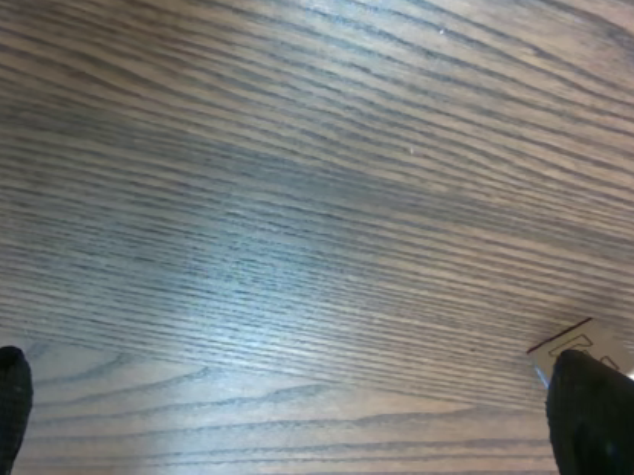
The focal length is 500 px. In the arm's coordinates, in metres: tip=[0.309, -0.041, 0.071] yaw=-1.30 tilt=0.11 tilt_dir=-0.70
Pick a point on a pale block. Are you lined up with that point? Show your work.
Pale block: at (588, 338)
Spot straight below the gripper: (260, 208)
Offset right in the picture: about 0.131 m
Offset up in the picture: about -0.057 m
Picture right, in the arm's axes = (cos(yaw), sin(yaw)) = (cos(-1.30), sin(-1.30)) = (0.267, -0.964)
Picture up, in the arm's axes = (-sin(yaw), cos(yaw)) = (0.964, 0.267)
Move = offset right * picture right + offset up * picture up = 0.131 * (0.267, -0.964) + (-0.057) * (0.964, 0.267) = (-0.020, -0.142) m
New position = tip + move = (0.309, -0.041) + (-0.020, -0.142) = (0.289, -0.183) m
Length of the move = sqrt((-0.020)^2 + (-0.142)^2) = 0.143 m
Lined up (within 0.02 m)? 0.143 >= 0.02, so no
